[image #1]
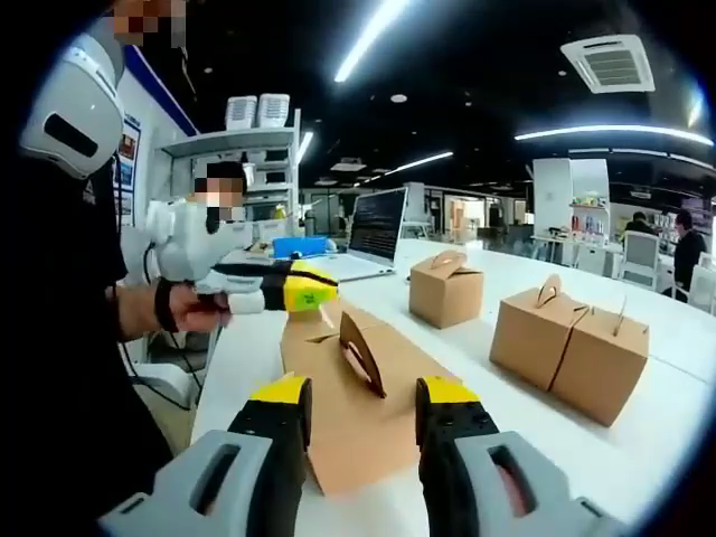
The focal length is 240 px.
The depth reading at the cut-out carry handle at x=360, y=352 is 14 cm.
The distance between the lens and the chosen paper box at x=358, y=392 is 12 cm.
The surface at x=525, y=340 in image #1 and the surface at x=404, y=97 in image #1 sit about 359 cm from each other.
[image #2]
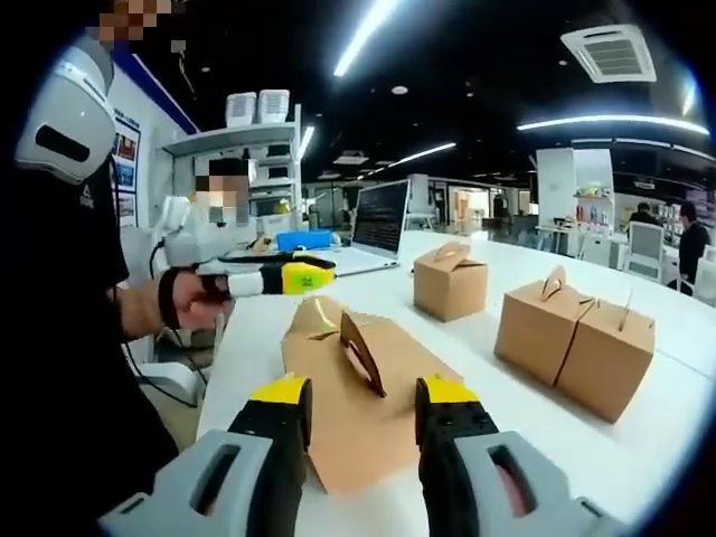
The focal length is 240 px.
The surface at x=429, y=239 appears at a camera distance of 124 cm.
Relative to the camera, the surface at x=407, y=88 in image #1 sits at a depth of 244 cm.
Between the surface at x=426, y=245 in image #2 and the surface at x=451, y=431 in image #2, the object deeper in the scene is the surface at x=426, y=245 in image #2.
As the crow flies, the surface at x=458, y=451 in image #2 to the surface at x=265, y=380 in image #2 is 24 cm.
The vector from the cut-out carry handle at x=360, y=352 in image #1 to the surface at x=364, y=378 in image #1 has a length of 2 cm.
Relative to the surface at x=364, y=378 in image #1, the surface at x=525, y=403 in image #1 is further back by 4 cm.
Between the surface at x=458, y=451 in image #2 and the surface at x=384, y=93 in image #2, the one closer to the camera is the surface at x=458, y=451 in image #2.
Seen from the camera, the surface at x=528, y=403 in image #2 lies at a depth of 16 cm.
